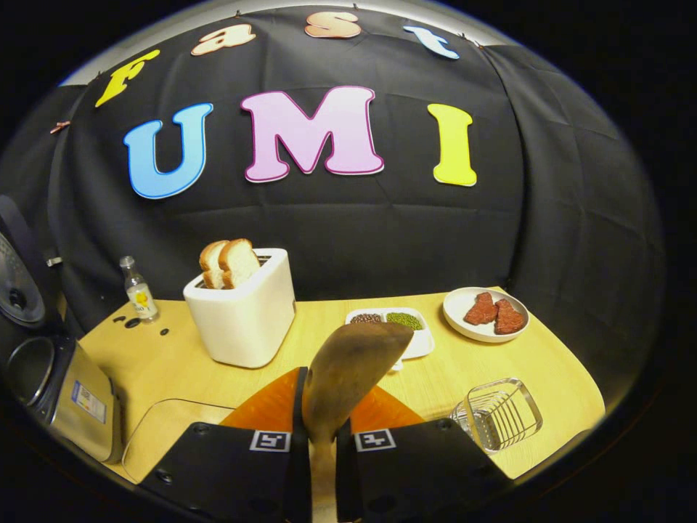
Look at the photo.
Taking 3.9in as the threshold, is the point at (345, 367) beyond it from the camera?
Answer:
no
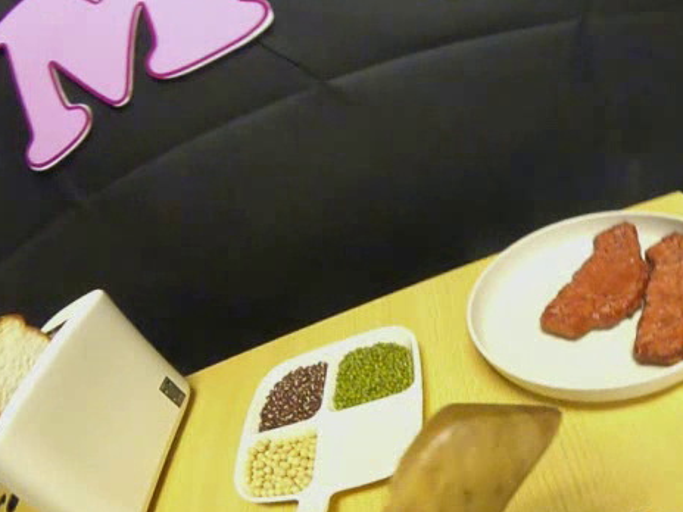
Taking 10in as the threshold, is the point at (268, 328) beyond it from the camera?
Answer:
yes
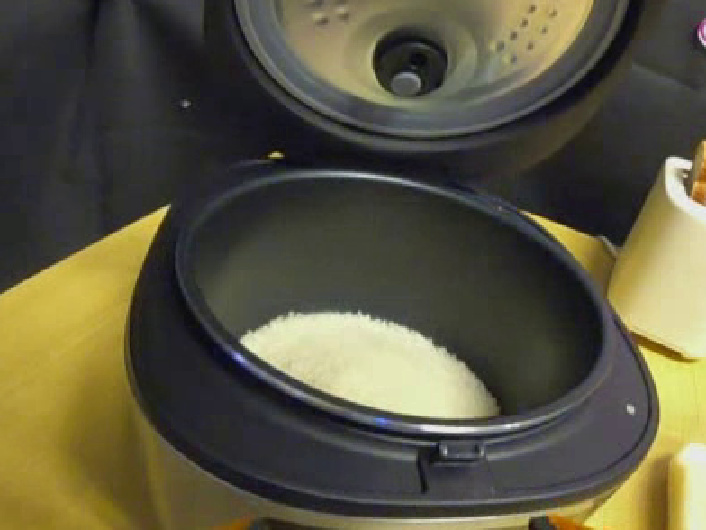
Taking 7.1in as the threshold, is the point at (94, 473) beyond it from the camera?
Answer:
yes
